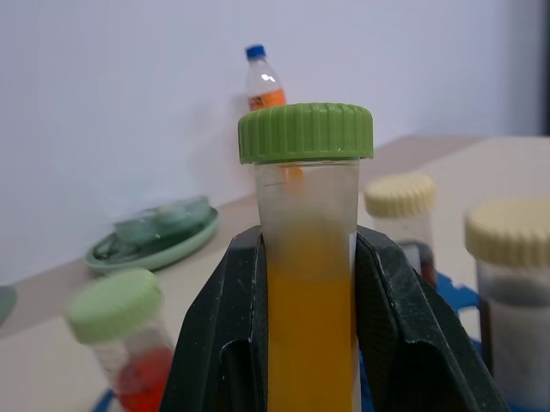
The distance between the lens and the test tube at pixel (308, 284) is 80 mm.
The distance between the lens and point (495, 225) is 117 mm.
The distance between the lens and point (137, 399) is 144 mm.
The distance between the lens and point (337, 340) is 83 mm.
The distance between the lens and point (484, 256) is 119 mm.
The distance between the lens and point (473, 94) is 912 mm.
